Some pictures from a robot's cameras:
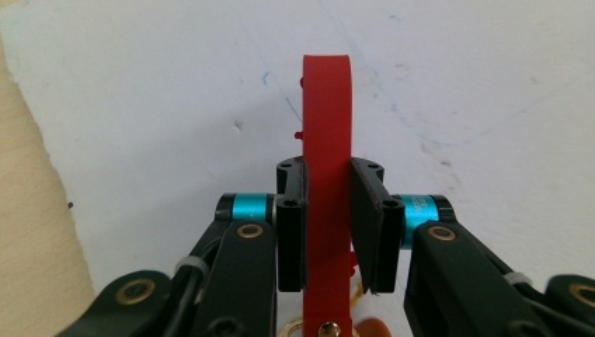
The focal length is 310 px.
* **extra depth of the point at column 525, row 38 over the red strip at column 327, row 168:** 9.1 centimeters
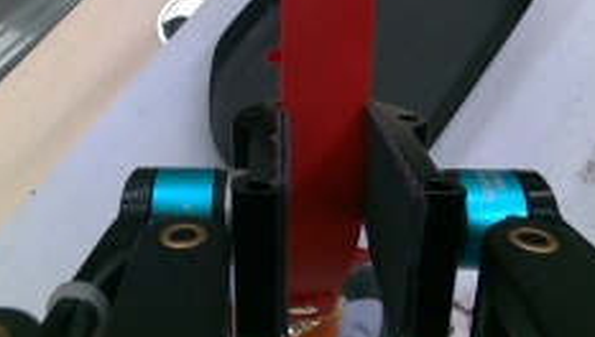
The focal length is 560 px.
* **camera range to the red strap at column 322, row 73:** 10.2 centimeters
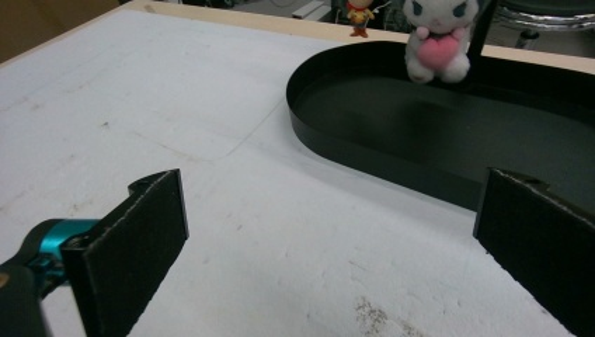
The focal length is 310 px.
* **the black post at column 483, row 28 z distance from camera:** 25.6 centimeters
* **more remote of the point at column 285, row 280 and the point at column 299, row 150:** The point at column 299, row 150
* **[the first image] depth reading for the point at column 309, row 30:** 19.1 centimeters
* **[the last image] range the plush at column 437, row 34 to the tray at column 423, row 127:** 7.7 centimeters
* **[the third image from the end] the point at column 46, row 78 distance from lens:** 17.6 centimeters
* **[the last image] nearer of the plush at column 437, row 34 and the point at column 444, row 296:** The point at column 444, row 296
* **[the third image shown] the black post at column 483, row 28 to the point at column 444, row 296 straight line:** 22.0 centimeters
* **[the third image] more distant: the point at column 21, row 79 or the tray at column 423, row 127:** The point at column 21, row 79
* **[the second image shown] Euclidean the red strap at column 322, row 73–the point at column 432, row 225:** 3.8 centimeters
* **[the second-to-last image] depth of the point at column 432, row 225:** 7.8 centimeters
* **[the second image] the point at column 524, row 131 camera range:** 39.1 centimeters
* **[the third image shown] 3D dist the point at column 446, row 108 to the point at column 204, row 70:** 28.8 centimeters
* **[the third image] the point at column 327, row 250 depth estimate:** 20.7 centimeters
